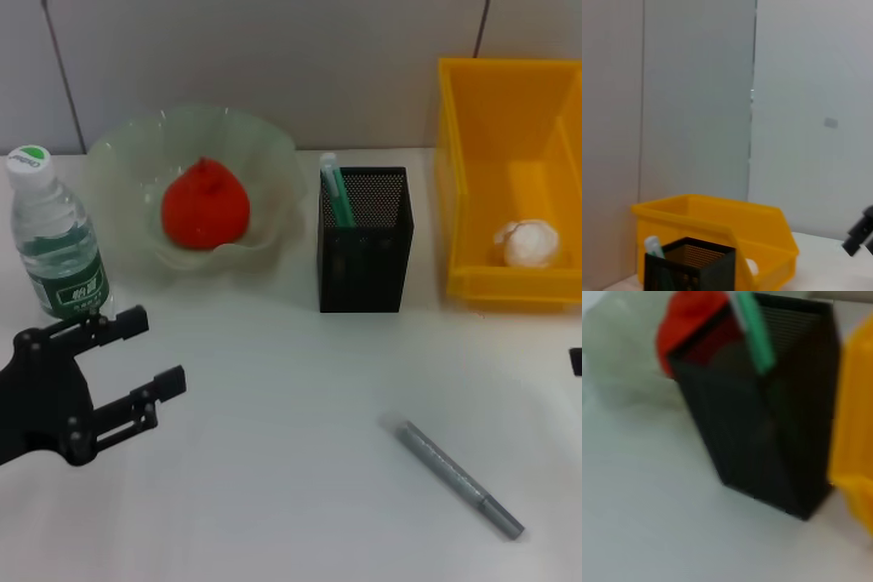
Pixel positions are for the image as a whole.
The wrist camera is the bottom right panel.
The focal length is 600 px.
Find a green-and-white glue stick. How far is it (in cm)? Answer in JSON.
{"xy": [750, 323], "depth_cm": 36.5}
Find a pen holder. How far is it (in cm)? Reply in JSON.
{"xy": [774, 423], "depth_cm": 31.9}
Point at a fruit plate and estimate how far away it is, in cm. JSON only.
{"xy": [615, 323], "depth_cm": 57.1}
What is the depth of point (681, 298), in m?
0.49
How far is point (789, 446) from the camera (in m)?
0.33
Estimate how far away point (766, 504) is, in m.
0.38
